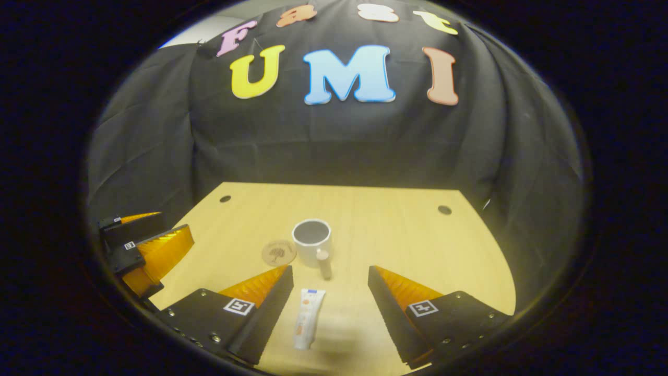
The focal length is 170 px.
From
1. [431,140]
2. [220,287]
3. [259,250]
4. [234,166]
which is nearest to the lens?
[220,287]

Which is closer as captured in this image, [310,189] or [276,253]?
[276,253]

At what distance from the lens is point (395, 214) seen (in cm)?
52.3

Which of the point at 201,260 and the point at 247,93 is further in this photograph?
the point at 247,93

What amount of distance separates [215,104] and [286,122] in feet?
1.68

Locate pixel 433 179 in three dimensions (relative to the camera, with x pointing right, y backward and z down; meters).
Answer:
(0.440, -0.621, -0.119)

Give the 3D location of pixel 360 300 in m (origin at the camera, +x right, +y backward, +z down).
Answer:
(0.061, -0.282, 0.212)

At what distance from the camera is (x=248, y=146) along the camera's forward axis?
2.478 ft

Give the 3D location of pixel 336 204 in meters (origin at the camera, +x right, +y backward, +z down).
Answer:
(0.025, -0.578, 0.002)

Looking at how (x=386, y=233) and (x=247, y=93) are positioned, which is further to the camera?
(x=247, y=93)

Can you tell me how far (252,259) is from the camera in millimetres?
361

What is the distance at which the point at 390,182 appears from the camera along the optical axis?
68.0 cm

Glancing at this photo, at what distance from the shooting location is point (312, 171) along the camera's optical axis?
0.74 meters

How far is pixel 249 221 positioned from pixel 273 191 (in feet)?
0.72

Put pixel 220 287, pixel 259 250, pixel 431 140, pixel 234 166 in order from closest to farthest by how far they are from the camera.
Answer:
1. pixel 220 287
2. pixel 259 250
3. pixel 431 140
4. pixel 234 166

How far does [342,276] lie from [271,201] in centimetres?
39.7

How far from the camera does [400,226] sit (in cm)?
47.1

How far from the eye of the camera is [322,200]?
60.2 cm

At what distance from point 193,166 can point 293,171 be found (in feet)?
2.41

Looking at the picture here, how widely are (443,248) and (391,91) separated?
614mm

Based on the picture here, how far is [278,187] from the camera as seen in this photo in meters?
0.70

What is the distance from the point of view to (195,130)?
0.75 metres

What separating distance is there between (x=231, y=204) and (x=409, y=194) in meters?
0.70
